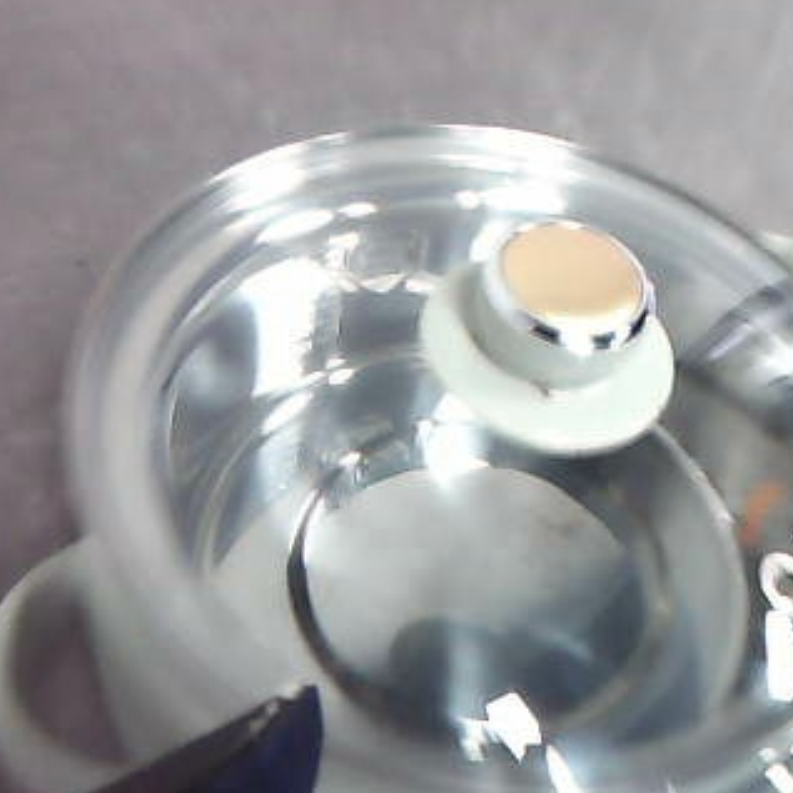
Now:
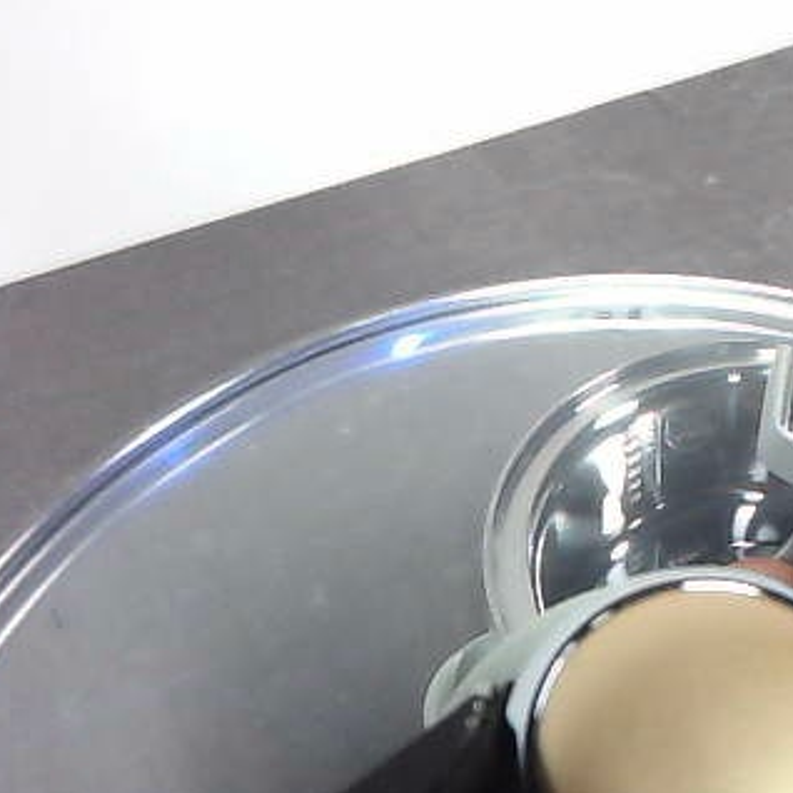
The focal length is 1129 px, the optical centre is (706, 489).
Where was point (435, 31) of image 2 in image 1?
out of view
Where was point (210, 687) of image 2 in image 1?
out of view
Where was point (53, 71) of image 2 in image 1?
out of view
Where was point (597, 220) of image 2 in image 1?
out of view
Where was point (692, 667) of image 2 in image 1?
moved
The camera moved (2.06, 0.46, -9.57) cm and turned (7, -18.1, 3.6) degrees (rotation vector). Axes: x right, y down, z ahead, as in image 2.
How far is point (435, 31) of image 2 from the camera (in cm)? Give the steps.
In image 1: out of view, so can't triangulate
Depth ~ 78.7 cm
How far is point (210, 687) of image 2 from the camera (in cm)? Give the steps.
In image 1: out of view, so can't triangulate
Depth ~ 18.9 cm
